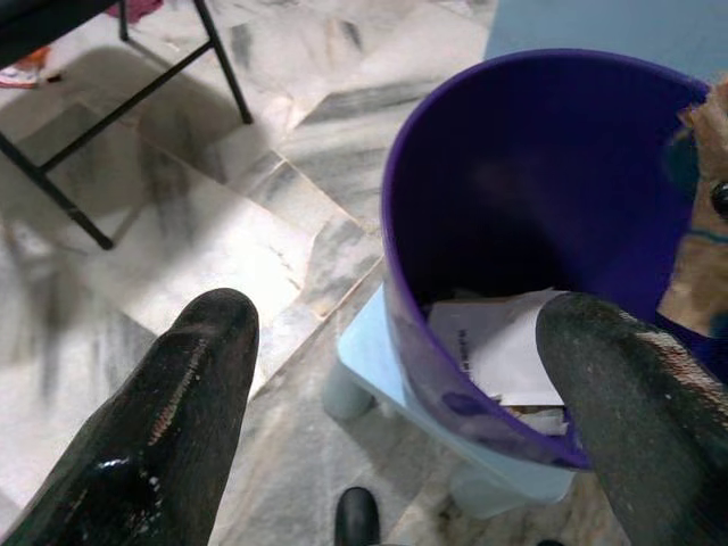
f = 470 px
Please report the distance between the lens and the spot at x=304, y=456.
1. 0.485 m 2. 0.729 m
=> 2. 0.729 m
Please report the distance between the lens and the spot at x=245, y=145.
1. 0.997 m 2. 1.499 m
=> 1. 0.997 m
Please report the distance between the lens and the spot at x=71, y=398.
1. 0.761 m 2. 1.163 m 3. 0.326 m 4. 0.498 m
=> 1. 0.761 m
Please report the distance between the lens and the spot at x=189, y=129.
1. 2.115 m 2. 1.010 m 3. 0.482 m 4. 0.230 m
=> 2. 1.010 m
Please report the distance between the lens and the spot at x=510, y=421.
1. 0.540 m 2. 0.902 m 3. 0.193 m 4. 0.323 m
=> 3. 0.193 m
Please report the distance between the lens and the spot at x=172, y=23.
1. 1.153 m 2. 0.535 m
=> 1. 1.153 m
